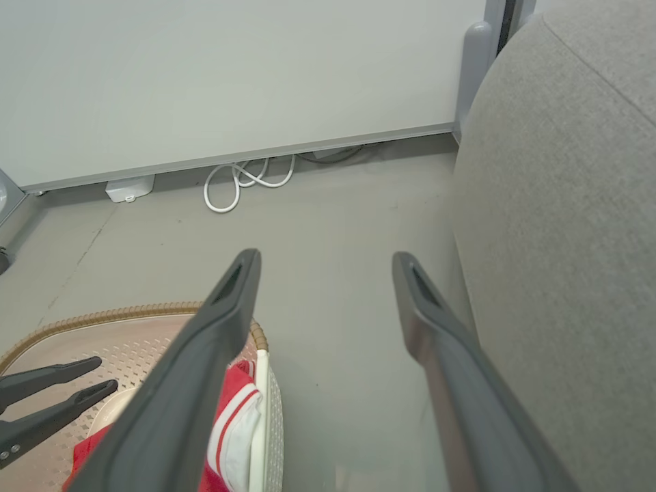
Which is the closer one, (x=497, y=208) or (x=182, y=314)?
(x=497, y=208)

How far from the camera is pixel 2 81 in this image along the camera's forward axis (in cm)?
52.9

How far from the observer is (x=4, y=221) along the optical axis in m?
0.67

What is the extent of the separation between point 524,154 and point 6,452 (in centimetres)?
38.9

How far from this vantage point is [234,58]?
516 millimetres

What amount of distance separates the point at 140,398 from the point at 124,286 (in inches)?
23.87

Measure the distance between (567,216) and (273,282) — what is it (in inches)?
16.89

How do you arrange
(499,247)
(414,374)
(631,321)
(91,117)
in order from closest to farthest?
1. (631,321)
2. (499,247)
3. (414,374)
4. (91,117)

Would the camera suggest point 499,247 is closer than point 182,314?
Yes

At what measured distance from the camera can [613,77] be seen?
0.549 feet

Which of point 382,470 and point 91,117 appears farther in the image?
point 91,117

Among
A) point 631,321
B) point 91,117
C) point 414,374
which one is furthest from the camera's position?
point 91,117

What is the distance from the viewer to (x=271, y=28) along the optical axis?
0.48 meters

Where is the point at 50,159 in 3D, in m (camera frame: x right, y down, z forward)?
(-0.554, -0.173, 0.652)

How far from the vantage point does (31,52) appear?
0.50 m

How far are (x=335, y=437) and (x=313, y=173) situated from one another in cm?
49.0

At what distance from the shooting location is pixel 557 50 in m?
0.21

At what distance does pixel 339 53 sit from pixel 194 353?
1.803ft

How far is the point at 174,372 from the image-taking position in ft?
0.22

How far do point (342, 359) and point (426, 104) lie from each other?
17.69 inches

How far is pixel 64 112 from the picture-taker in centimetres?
57.7

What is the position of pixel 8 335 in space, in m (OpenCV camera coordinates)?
(-0.541, 0.152, 0.547)

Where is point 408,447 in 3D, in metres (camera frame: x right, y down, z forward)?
(0.089, 0.221, 0.364)
